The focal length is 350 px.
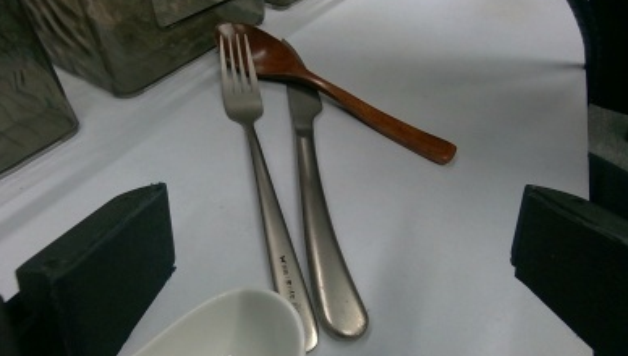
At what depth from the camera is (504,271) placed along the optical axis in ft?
0.534

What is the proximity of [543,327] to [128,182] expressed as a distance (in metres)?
0.199

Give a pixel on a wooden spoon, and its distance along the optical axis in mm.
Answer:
(356, 104), 223 mm

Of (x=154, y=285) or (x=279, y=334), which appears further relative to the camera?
(x=279, y=334)

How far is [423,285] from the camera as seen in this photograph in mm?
153

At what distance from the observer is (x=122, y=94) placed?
0.694 ft

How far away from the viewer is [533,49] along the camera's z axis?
0.320 meters

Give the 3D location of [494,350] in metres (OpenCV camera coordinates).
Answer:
(0.071, 0.068, 0.138)

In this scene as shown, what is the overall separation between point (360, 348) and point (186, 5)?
218mm

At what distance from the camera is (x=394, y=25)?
0.324 meters

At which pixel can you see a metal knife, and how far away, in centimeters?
(316, 222), 16.4 centimeters

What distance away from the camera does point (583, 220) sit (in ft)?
0.222

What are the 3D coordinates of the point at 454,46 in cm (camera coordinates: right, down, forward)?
(12.3, -11.6, 30.8)

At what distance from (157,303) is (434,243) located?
0.124m

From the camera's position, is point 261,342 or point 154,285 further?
point 261,342

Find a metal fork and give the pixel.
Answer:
[263, 190]

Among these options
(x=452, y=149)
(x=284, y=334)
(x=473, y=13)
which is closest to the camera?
(x=284, y=334)

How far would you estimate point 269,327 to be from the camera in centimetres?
11.7

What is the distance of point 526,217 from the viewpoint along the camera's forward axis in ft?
0.257

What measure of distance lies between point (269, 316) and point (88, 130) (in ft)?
0.504

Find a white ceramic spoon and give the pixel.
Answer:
(227,335)
